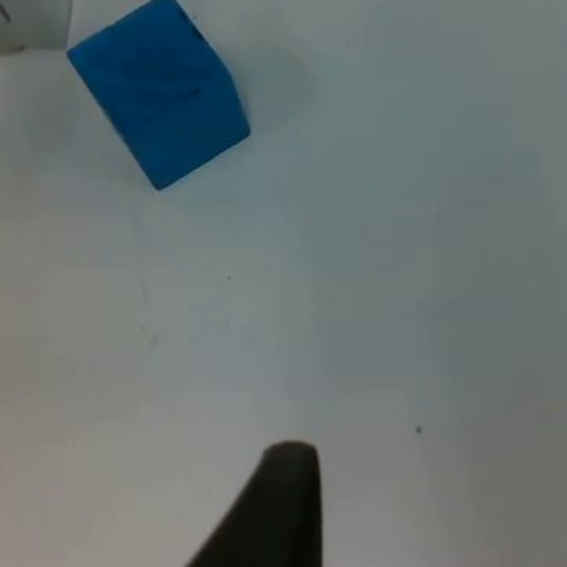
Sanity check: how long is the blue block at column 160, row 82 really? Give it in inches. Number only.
2.7

